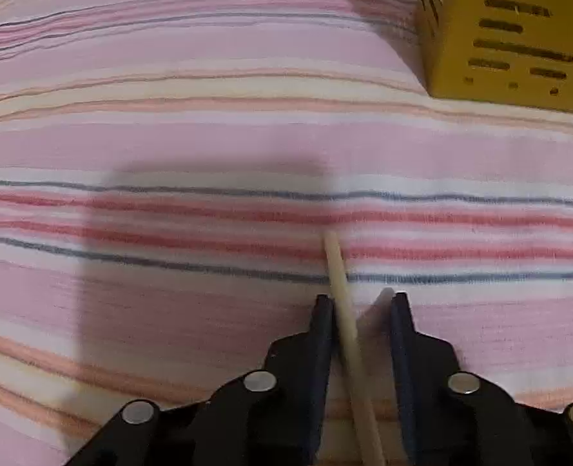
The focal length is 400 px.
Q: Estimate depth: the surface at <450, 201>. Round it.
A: About 0.14 m
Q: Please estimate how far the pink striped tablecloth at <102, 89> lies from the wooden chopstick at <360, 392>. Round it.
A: About 0.18 m
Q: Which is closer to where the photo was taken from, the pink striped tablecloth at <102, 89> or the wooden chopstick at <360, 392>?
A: The wooden chopstick
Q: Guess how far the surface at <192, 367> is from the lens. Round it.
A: About 0.12 m
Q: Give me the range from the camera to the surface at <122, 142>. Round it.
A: About 0.16 m
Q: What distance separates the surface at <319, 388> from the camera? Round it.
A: About 0.08 m
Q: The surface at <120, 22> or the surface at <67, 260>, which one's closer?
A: The surface at <67, 260>
